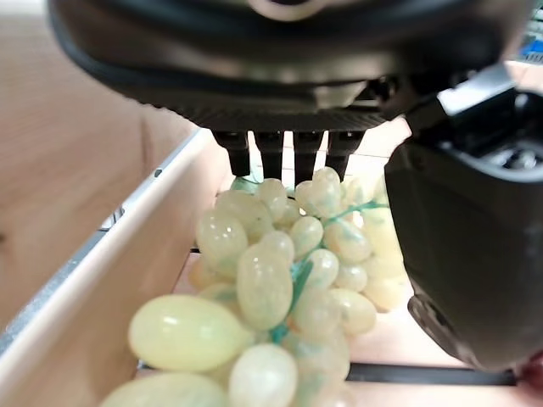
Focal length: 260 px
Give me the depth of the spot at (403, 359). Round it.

approx. 12 cm

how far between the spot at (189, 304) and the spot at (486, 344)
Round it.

approx. 9 cm

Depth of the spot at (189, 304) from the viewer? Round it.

approx. 8 cm

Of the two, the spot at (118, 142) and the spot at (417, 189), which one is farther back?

the spot at (118, 142)

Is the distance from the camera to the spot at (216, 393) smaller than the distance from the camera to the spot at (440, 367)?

yes

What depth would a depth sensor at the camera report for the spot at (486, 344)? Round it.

approx. 7 cm

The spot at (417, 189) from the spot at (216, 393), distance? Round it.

approx. 7 cm

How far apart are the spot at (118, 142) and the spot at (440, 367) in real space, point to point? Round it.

approx. 17 cm

